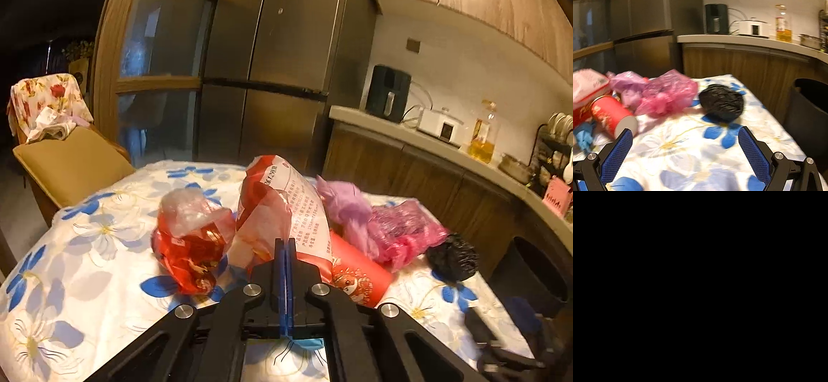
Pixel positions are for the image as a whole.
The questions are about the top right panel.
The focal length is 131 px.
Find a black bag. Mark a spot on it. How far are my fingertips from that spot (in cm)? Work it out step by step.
Where the fingertips would meet: pixel (686, 129), depth: about 12.9 cm
Black bag: pixel (721, 102), depth: about 21.9 cm
Ahead = object depth - fingertip depth = 21.9 - 12.9 = 9.0 cm
Right of the fingertips: about 6.1 cm
Down from the fingertips: about -2.0 cm
Straight-line distance = sqrt(ahead^2 + right^2 + down^2) = sqrt(9.0^2 + 6.1^2 + (-2.0)^2) = 11.1 cm
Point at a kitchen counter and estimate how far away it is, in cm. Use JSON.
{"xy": [751, 41], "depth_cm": 66.3}
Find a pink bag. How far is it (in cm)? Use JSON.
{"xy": [667, 94], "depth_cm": 23.5}
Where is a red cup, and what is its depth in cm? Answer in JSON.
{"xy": [612, 115], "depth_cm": 18.5}
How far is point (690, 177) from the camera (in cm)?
14.3
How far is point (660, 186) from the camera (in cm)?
13.1
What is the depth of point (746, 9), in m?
0.99
